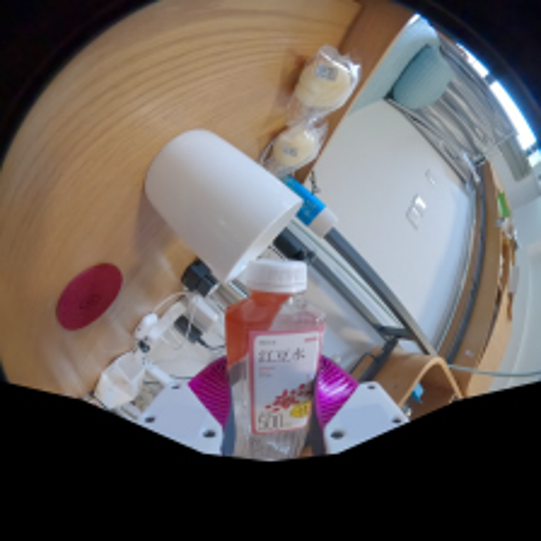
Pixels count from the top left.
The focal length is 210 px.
Find the distance between the surface at x=276, y=216 and the camera. In centimeters, please. No need to be exact. Just the number.
=> 10
depth from camera for the surface at x=428, y=249
In centimeters, please. No need to be exact. Just the number.
=> 71
How far from the camera would you say the surface at x=423, y=230 is (centimeters)? No need to be exact. Just the number.
=> 71
Find the distance between the surface at x=167, y=351 and the surface at x=163, y=216. In centimeters, please. No need to be exact. Just the number.
=> 51
Please report how much more distance separates the camera from the surface at x=404, y=242 than from the surface at x=409, y=322. In centimeters, please. No need to be exact. Just the number.
=> 29
In terms of distance from the camera, does the surface at x=167, y=351 exceed the surface at x=163, y=216? True or false?
=> true
How far apart are the surface at x=404, y=242 and the surface at x=409, y=322 in real space, point to point (centimeters)? No need to be exact. Just the number.
=> 41
Work out how far the surface at x=428, y=249 is from the surface at x=276, y=216. In centimeters, please. No need to be exact. Just the number.
=> 90
